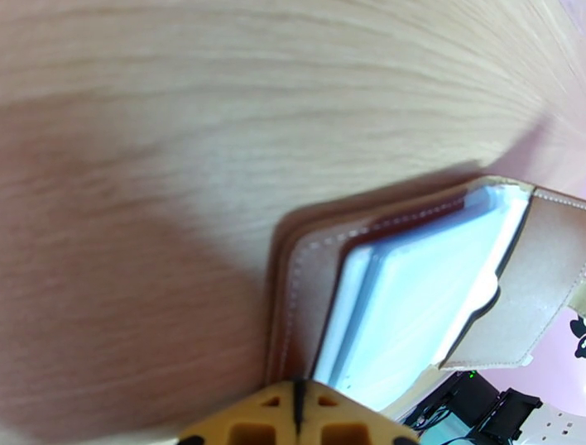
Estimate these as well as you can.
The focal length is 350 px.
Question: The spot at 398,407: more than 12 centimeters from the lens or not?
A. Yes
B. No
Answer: A. Yes

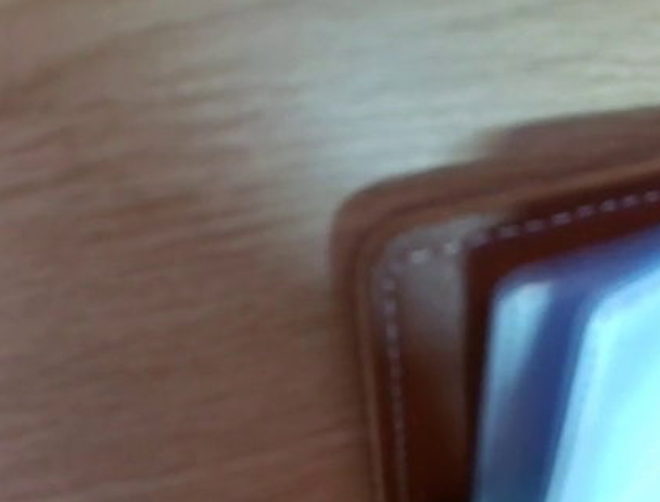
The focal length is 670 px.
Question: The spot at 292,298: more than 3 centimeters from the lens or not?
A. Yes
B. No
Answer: A. Yes

